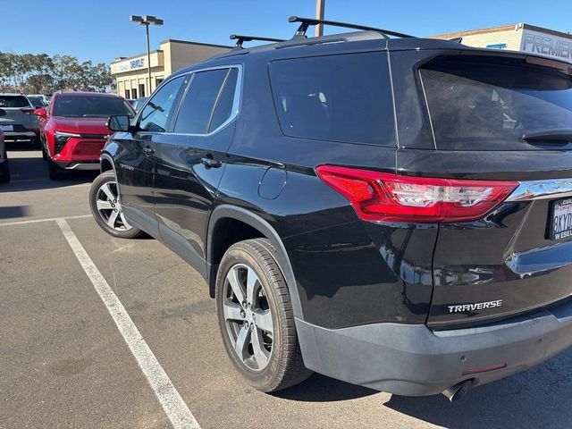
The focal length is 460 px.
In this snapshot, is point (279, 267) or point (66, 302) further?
point (66, 302)

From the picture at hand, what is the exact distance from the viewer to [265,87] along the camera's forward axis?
2729mm

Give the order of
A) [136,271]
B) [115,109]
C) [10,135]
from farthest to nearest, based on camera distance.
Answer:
[10,135] > [115,109] > [136,271]

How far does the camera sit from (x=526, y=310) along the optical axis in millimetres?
2035

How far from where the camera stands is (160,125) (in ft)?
13.2

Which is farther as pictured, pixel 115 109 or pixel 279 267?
pixel 115 109

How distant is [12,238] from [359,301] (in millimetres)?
5064

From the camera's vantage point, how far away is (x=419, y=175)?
1.78 m

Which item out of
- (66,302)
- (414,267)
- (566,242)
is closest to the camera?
(414,267)

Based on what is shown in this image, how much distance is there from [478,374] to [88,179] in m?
9.59

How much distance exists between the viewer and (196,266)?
11.0ft

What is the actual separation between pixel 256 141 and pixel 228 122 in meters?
0.43

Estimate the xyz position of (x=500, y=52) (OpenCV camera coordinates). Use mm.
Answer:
(967, -733, 2066)

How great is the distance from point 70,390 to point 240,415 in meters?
1.02

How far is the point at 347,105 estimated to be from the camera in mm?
2164

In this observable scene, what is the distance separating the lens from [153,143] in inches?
154

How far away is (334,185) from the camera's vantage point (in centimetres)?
199

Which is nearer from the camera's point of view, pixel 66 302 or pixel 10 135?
pixel 66 302

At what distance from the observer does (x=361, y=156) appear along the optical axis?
195cm

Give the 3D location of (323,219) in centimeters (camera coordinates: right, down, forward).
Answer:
(16, 2, 202)

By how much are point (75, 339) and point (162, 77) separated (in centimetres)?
4480

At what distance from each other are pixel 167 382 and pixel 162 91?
2725 millimetres

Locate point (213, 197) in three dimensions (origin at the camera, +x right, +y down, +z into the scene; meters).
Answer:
(-0.46, -0.11, 2.88)
